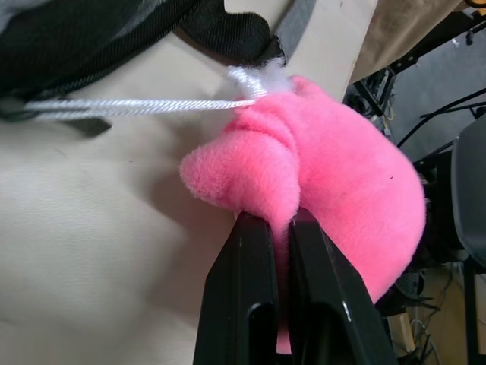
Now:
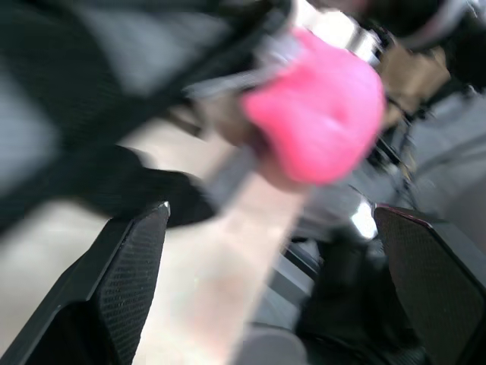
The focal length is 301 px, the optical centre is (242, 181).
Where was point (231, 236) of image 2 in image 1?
hidden
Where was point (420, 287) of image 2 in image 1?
on the gripper
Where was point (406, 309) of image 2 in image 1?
on the gripper
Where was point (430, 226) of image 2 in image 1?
on the gripper
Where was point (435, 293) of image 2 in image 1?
on the gripper
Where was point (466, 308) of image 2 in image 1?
on the gripper
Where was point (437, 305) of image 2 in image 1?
on the gripper
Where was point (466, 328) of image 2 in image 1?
on the gripper
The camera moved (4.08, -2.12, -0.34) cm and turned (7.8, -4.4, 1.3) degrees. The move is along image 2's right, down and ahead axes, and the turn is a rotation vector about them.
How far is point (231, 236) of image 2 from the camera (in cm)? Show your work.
Match in image 1: hidden, so can't triangulate
Estimated depth ~ 16.5 cm
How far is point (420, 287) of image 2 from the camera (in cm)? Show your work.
Match in image 1: it moves with the camera, so can't triangulate
Estimated depth ~ 7.5 cm
